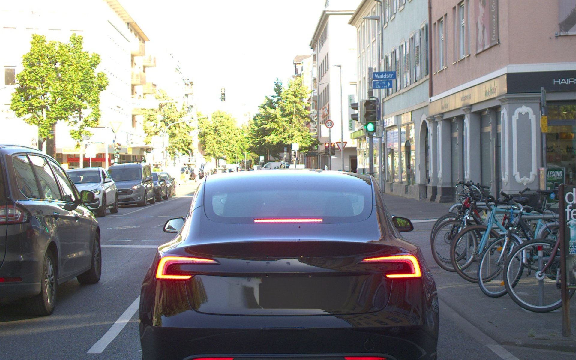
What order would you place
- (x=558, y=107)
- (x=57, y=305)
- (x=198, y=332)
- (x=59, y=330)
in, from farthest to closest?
(x=558, y=107)
(x=57, y=305)
(x=59, y=330)
(x=198, y=332)

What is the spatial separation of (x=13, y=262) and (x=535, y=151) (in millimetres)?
20018

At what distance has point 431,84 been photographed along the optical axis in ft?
138

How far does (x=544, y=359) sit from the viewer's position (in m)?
7.91

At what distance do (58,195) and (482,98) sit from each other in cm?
2185

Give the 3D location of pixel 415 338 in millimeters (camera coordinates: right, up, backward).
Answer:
(710, -882, -5644)

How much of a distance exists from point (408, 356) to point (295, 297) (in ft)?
2.29

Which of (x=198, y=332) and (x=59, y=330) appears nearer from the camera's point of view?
(x=198, y=332)

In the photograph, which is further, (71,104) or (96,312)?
(71,104)

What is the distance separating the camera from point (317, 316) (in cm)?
566

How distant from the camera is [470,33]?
112 feet

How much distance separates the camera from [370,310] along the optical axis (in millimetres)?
5698

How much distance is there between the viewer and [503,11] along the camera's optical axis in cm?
2878

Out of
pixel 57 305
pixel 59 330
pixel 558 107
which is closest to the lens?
pixel 59 330

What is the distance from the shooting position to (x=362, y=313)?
18.5 ft

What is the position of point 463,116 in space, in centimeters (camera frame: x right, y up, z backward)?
(607, 203, -3503)

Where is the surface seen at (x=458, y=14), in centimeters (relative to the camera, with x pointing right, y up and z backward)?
(599, 559, -3572)

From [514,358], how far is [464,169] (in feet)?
97.3

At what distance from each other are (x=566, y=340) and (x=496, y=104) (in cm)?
2199

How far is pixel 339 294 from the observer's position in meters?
5.64

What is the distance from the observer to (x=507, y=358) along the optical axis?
799 centimetres

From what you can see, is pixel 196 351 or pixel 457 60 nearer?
pixel 196 351

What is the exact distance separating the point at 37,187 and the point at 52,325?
4.64 feet
